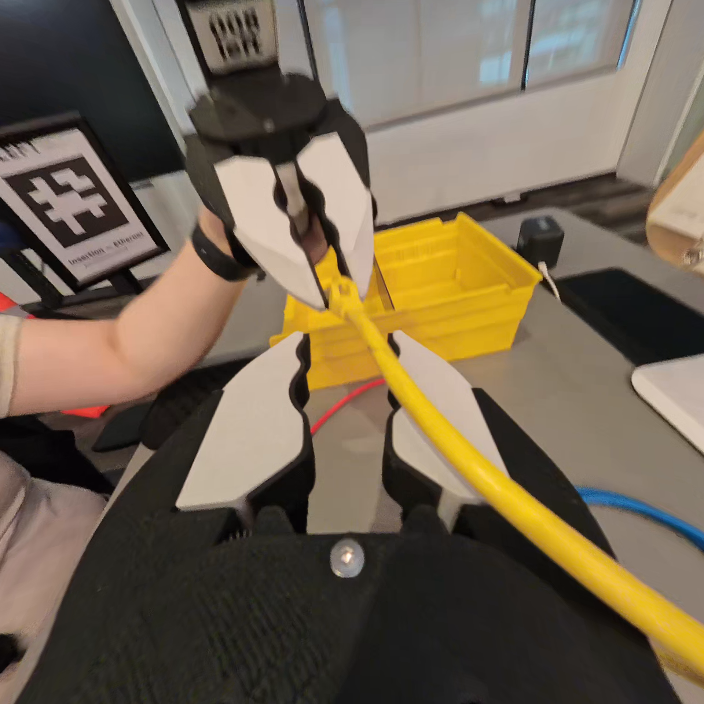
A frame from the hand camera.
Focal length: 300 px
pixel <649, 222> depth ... 25 centimeters
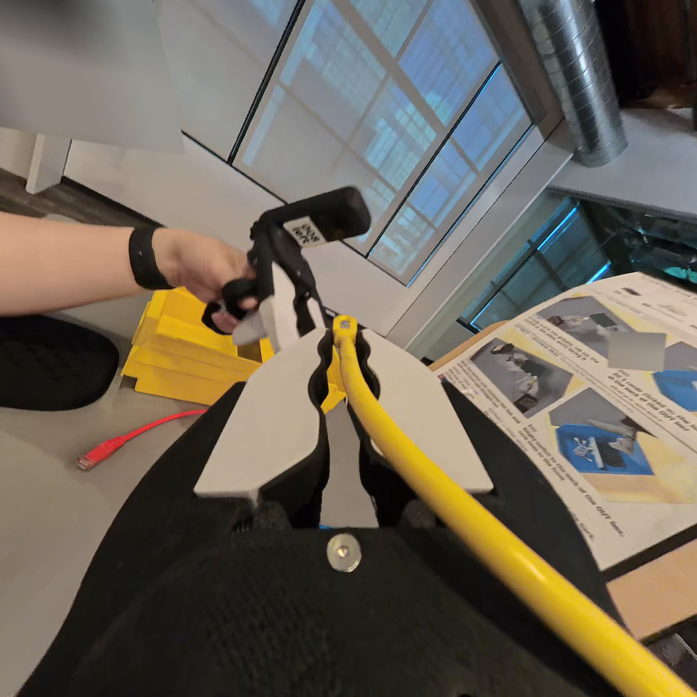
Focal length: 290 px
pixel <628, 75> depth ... 258 centimeters
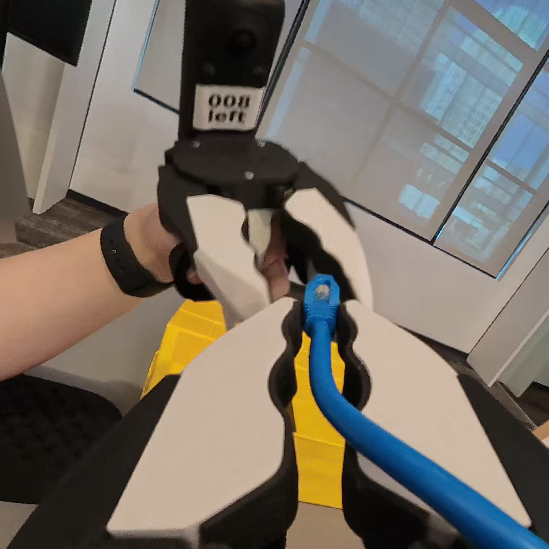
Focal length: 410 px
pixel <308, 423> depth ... 56 centimeters
